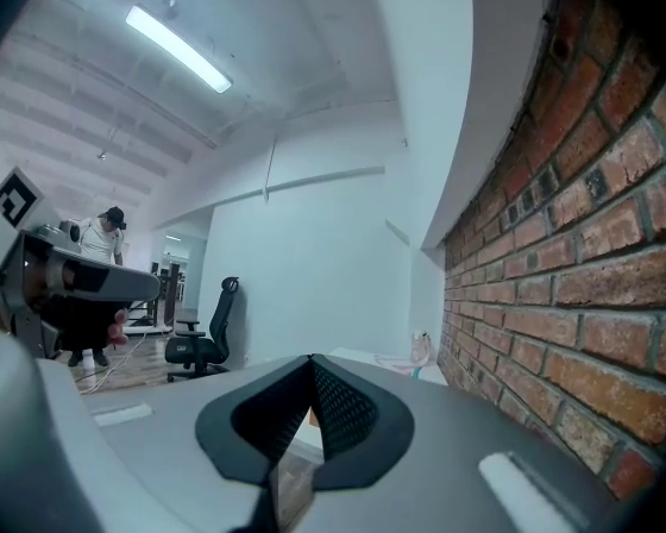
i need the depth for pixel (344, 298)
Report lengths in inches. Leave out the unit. 52.7
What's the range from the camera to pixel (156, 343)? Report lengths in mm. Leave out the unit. 1829
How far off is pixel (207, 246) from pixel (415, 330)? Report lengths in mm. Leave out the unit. 2508
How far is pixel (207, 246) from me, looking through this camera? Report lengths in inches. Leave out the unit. 81.2
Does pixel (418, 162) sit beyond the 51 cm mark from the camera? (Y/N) Y
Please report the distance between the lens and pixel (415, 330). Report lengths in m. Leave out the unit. 1.008
